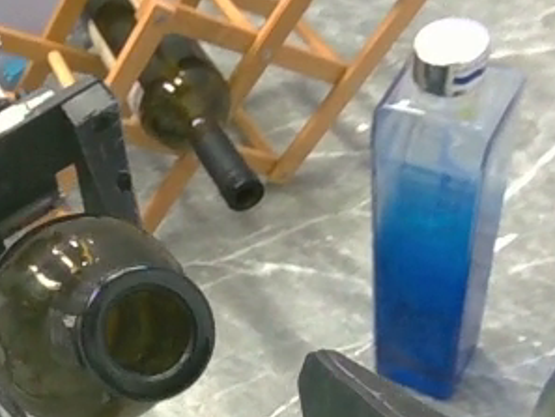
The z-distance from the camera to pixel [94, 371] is 16.6 centimeters.
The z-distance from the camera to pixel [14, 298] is 24.2 centimeters.
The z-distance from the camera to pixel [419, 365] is 60.7 centimeters.
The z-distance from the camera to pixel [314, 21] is 93.2 centimeters.
